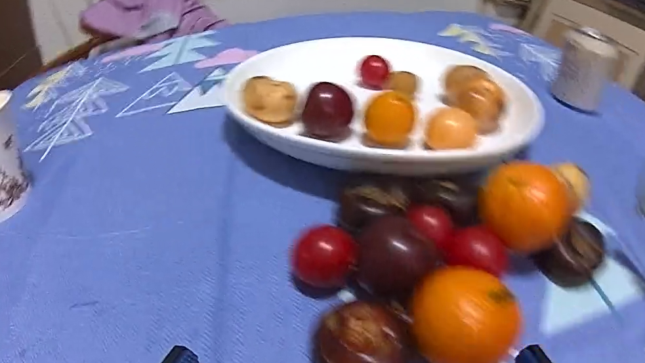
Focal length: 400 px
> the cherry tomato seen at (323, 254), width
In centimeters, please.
2.8 centimeters
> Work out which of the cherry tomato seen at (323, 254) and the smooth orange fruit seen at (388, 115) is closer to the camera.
The cherry tomato
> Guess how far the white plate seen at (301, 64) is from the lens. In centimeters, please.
36.8 centimeters
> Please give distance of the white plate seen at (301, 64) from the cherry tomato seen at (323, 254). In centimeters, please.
26.2 centimeters
